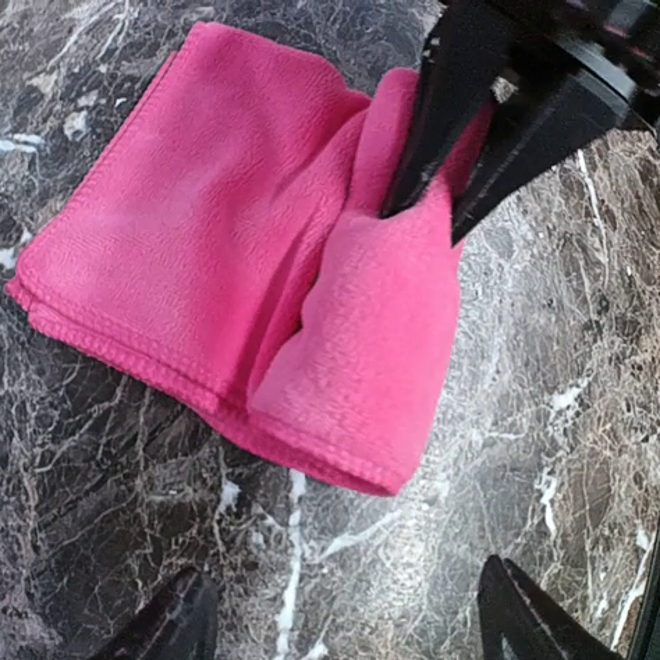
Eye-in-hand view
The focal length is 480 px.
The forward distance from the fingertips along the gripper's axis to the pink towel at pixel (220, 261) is 10 centimeters.
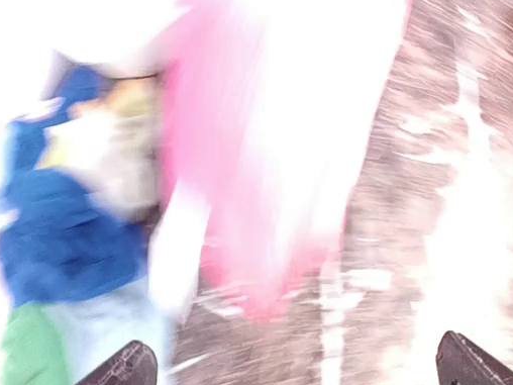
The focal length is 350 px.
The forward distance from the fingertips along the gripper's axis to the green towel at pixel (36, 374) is 9 centimeters.
